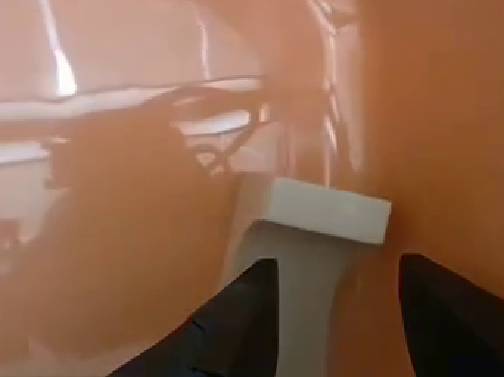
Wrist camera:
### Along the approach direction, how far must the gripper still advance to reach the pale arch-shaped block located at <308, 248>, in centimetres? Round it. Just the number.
1

